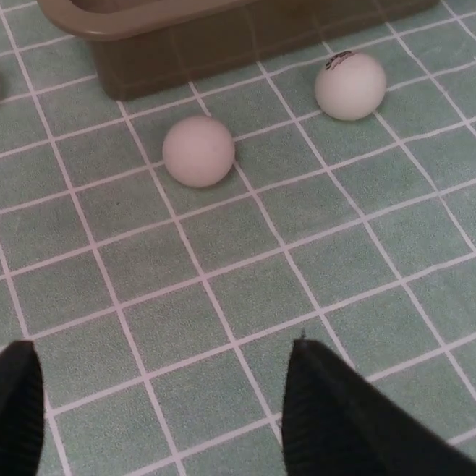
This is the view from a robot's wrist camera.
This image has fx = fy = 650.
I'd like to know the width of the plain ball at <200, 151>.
0.039 m
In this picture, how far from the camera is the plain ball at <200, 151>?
0.349 m
